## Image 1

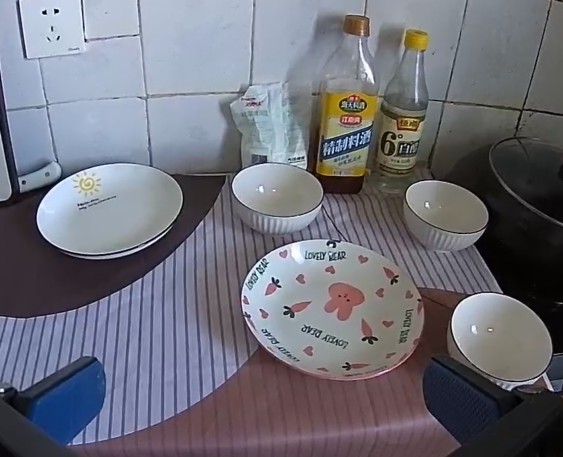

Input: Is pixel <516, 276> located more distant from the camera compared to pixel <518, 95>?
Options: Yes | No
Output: No
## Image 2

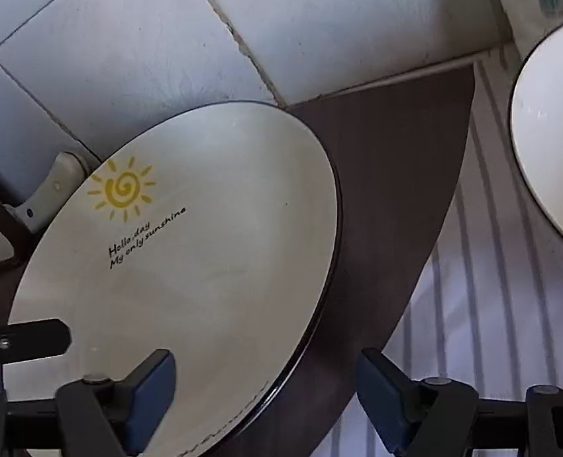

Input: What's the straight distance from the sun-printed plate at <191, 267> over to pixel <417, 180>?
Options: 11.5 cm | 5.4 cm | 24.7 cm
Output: 11.5 cm
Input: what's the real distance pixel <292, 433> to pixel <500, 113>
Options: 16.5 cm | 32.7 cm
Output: 16.5 cm
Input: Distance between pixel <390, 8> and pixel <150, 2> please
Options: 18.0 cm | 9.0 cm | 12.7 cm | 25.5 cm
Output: 12.7 cm
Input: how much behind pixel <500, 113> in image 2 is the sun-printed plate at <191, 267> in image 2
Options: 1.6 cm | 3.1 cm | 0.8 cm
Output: 3.1 cm
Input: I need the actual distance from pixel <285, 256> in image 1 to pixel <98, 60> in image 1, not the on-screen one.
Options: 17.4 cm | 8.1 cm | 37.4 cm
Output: 37.4 cm
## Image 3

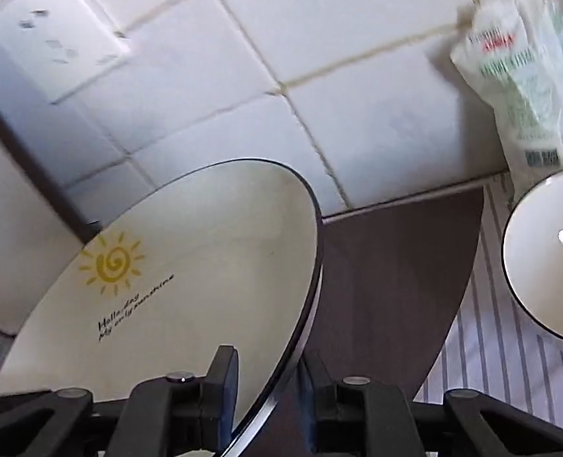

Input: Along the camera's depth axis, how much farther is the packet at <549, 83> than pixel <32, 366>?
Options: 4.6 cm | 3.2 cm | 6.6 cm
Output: 4.6 cm
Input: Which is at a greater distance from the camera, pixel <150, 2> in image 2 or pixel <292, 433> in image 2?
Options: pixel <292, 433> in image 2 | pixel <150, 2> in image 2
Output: pixel <150, 2> in image 2
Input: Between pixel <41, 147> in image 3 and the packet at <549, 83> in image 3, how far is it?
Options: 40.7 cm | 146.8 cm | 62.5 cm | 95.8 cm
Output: 40.7 cm
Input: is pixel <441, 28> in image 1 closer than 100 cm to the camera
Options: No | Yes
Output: Yes
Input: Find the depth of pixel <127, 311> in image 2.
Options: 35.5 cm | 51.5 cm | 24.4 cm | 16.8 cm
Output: 24.4 cm
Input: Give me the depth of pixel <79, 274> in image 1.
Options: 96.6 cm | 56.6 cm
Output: 56.6 cm
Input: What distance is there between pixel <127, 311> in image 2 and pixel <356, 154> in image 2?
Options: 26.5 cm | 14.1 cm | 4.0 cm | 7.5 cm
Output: 14.1 cm
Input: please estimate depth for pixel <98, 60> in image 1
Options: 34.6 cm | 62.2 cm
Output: 62.2 cm
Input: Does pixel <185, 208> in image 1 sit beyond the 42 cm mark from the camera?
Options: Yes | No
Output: Yes
